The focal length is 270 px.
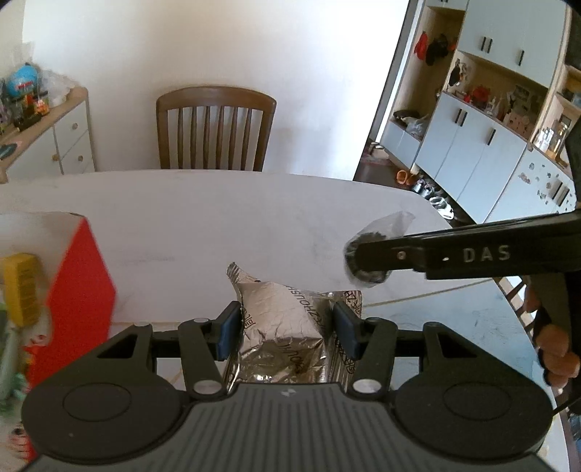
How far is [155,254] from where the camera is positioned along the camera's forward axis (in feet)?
0.99

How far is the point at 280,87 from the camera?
96.2cm

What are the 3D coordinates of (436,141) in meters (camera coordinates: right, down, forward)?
(1.326, -0.886, 2.033)

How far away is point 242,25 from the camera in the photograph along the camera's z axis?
745 millimetres

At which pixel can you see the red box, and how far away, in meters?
(80, 283), 0.165 meters

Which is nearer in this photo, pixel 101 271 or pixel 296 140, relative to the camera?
pixel 101 271

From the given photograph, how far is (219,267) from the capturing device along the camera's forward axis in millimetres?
309

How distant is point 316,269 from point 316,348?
225 millimetres

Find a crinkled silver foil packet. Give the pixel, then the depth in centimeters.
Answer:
[280, 320], 12.1 centimeters

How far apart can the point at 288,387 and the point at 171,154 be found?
1.07 metres

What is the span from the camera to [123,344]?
0.247 ft

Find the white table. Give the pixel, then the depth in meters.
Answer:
(218,218), 0.370 meters

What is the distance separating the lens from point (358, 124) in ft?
3.82

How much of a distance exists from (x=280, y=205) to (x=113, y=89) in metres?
0.91

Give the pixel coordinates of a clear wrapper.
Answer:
(385, 227)

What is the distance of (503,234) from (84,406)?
0.478 feet

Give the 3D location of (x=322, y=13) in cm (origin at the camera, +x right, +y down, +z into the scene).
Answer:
(13.6, -87.4, 76.1)

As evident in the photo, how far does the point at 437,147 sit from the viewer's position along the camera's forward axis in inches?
80.58

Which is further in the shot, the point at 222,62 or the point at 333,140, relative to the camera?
the point at 333,140

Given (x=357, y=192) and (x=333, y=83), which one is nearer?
(x=357, y=192)

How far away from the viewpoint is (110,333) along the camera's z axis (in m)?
0.22
